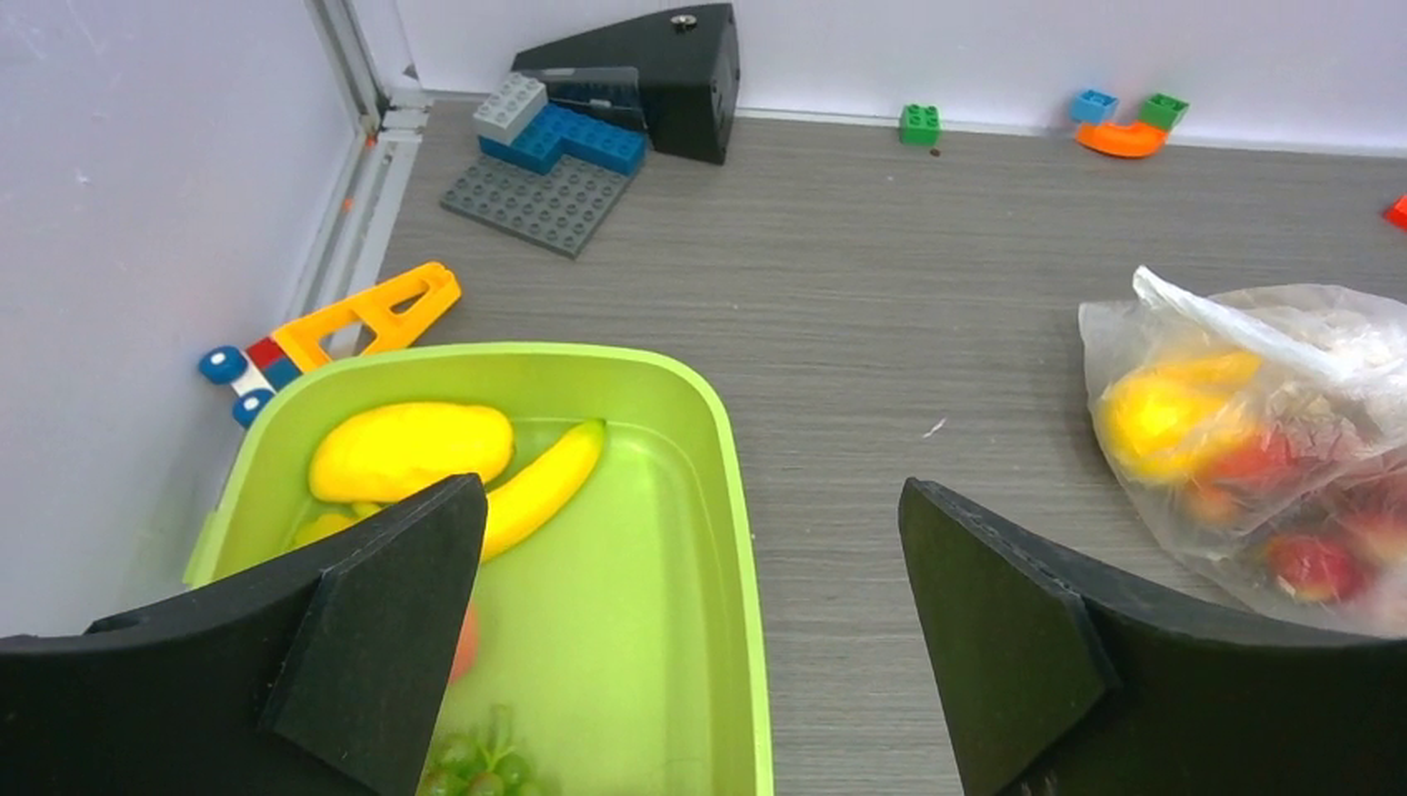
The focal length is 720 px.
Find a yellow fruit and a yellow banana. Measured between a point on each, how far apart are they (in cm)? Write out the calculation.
Yellow fruit: at (397, 446), depth ≈ 42.9 cm
Yellow banana: at (530, 498), depth ≈ 44.0 cm
Difference across the image ≈ 8.4 cm
Depth difference = 44.0 − 42.9 = 1.1 cm
Distance = √(difference across the image² + depth difference²) = √(8.4² + 1.1²) = 8.5 cm
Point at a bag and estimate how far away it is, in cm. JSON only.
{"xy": [1248, 380], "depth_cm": 41.5}
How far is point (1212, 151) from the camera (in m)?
0.693
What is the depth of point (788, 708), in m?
0.419
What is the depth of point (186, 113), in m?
0.453
